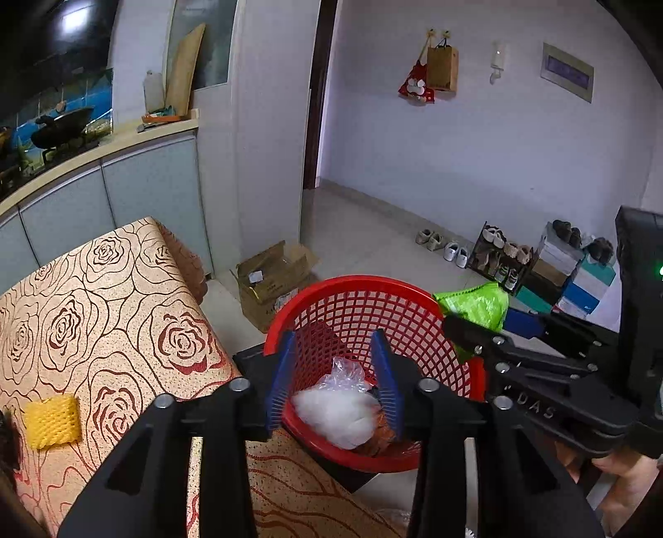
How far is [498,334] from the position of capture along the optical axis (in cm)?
12.1

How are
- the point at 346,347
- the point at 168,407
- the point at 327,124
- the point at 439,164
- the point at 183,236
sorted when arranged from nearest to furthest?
the point at 168,407 < the point at 346,347 < the point at 183,236 < the point at 439,164 < the point at 327,124

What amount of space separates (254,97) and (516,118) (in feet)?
4.958

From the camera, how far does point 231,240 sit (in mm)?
921

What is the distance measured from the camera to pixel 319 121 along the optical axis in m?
1.918

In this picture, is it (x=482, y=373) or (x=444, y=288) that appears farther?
(x=444, y=288)

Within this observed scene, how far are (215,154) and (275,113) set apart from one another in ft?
0.795

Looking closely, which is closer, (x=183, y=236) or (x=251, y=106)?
(x=251, y=106)

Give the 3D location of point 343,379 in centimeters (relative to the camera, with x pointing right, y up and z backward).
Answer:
(1.6, -13.4, -31.1)

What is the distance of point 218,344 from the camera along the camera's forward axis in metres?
0.192

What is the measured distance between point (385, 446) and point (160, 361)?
0.245 m

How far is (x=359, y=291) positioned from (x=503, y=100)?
1692 millimetres

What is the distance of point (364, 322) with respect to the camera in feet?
1.030

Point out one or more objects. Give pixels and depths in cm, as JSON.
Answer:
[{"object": "table", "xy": [124, 298], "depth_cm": 20.6}]

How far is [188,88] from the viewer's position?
631 millimetres

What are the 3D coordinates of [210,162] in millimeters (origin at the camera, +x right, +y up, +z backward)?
(-430, 401, -776)

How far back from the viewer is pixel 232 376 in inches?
6.76

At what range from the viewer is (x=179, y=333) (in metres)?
0.191
